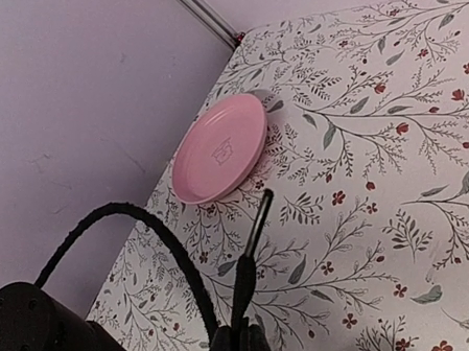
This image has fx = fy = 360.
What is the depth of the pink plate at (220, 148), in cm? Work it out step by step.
Actual size ≈ 19.3 cm
Opposite edges: (176, 194), (262, 108)
Size in pixels = √((262 - 176)² + (194 - 108)²) = 122 px
Depth = focal length · actual size / size in pixels = 360 · 19.3 / 122 = 57.0 cm
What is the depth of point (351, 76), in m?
0.459
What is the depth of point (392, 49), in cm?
42.9
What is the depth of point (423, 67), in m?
0.378
